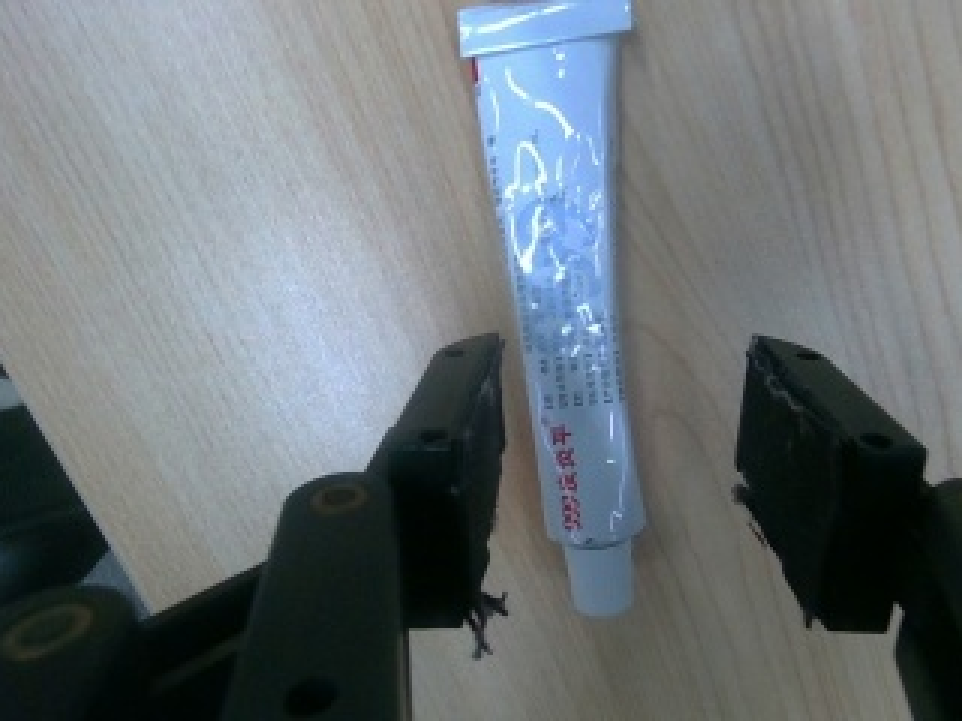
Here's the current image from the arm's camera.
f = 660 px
Measured across, the white cap comes to 0.5 in.
The vector from the white cap located at column 599, row 566 to the tube located at column 539, row 46 has a length of 4.2 in.
The picture puts the white cap at a depth of 5.4 in.
